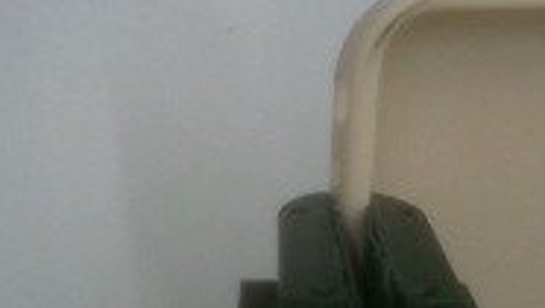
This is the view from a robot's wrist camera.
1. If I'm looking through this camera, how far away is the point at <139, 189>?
7.3 inches
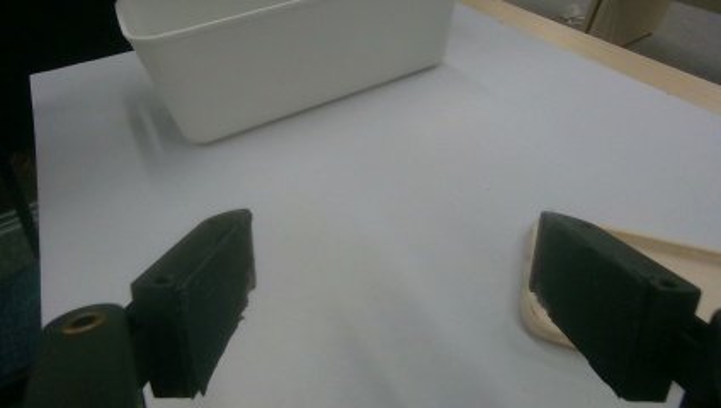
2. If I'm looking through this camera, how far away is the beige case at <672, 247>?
8.5 inches
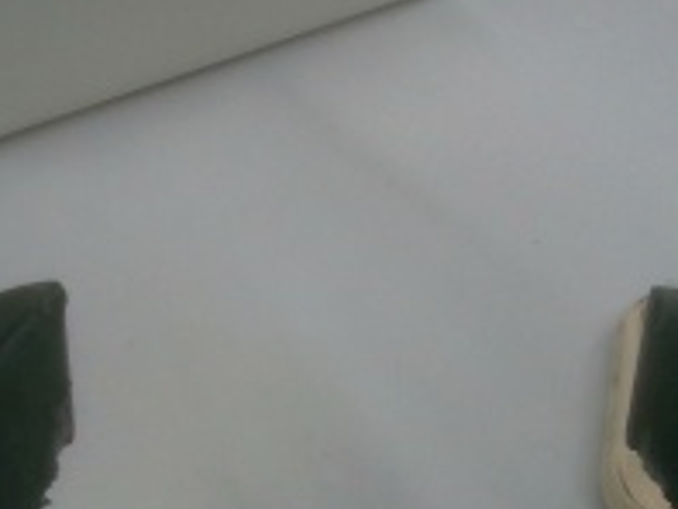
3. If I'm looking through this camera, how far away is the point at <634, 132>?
12.1 inches
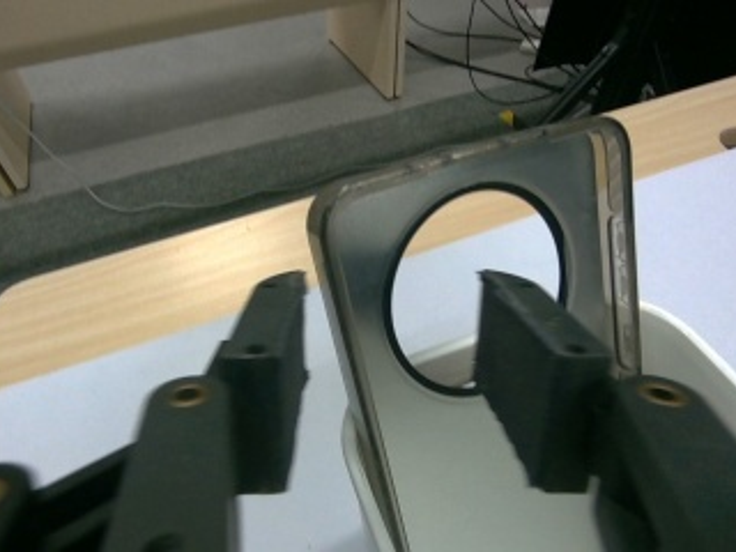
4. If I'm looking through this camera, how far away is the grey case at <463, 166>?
4.4 inches
